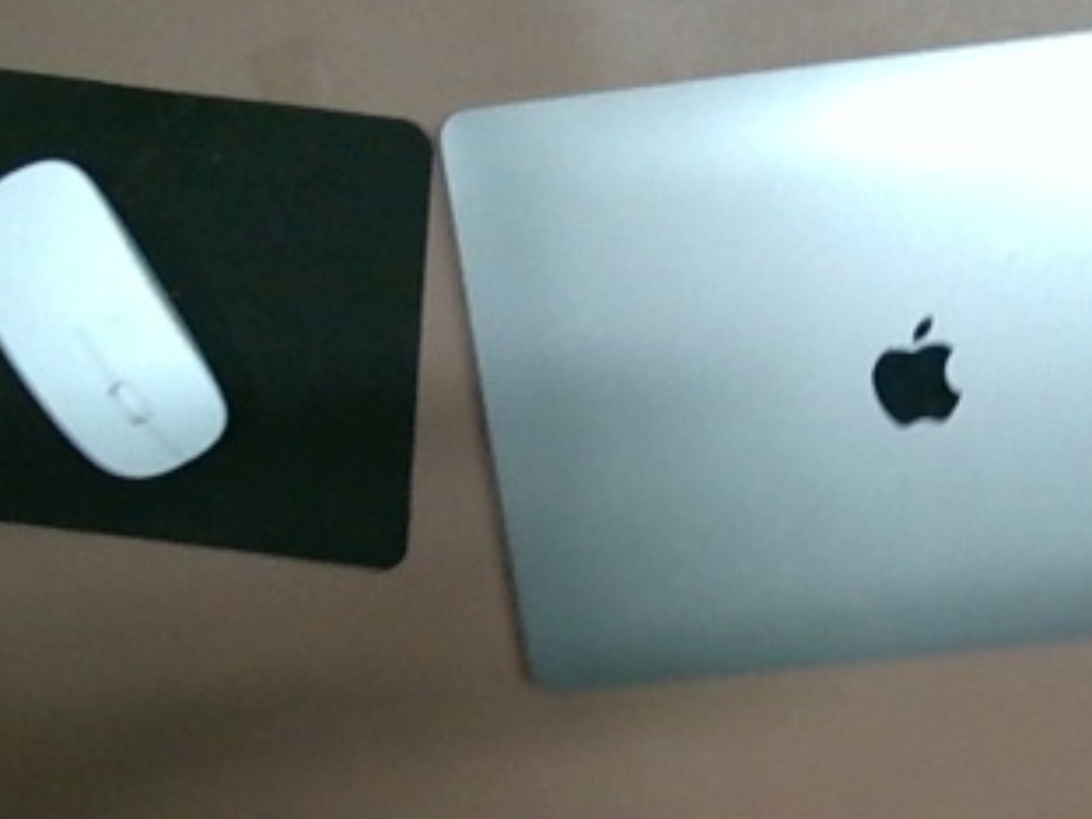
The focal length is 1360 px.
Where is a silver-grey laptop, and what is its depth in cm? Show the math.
Location: (943, 351)
Opposite edges: (890, 56), (963, 647)
Size in the image = sqrt((963 - 890)**2 + (647 - 56)**2) = 595 px
Physical size ~ 21.0 cm
Depth = focal length * physical size / size in the image = 1360 * 21.0 / 595 = 48.0 cm
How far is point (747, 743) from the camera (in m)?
0.526
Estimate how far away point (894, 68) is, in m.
0.450
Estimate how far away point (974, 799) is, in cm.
53.1
